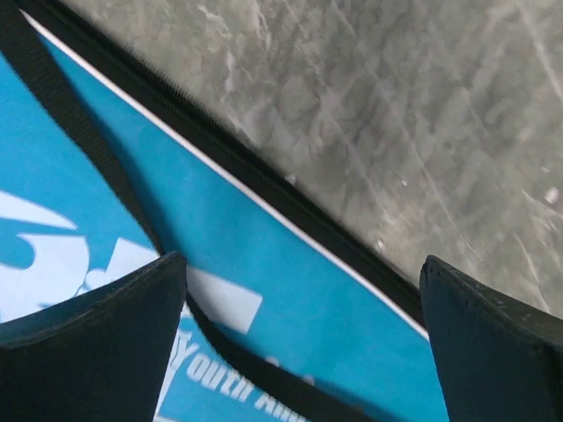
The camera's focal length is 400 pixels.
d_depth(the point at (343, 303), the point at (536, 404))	6.0 inches
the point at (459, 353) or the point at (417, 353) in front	The point at (459, 353)
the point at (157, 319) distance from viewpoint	4.9 inches
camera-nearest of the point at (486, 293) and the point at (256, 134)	The point at (486, 293)
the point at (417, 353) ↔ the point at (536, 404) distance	6.6 inches
